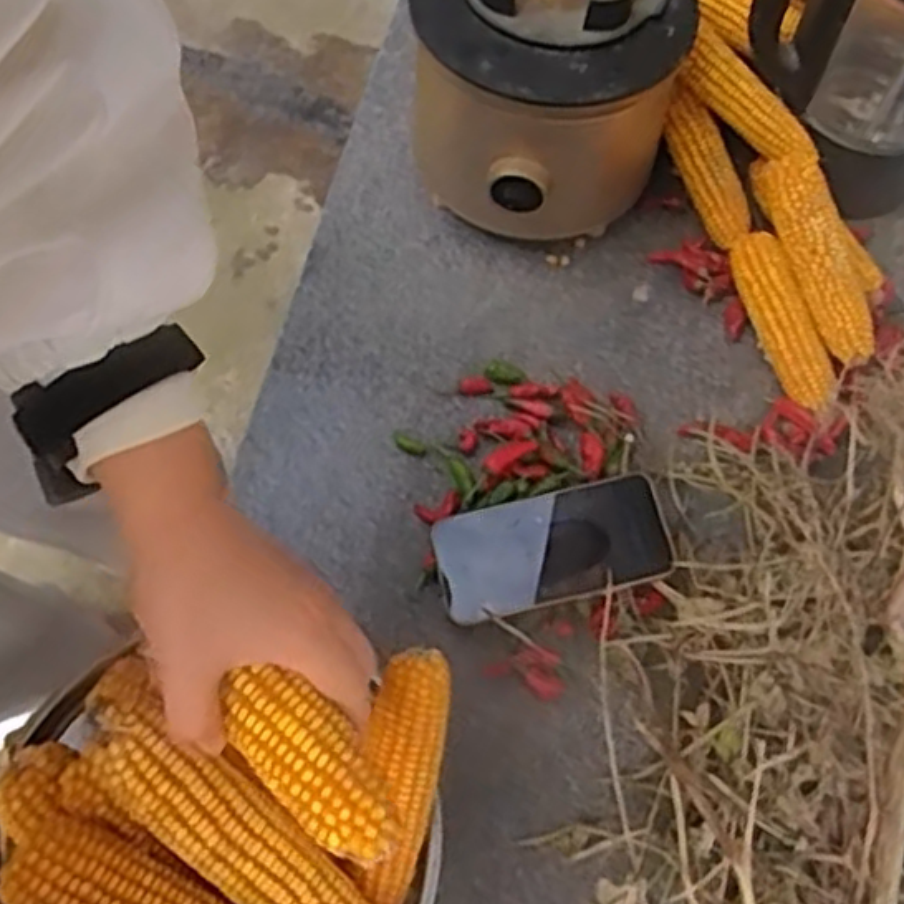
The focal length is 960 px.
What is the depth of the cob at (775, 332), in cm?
76.9
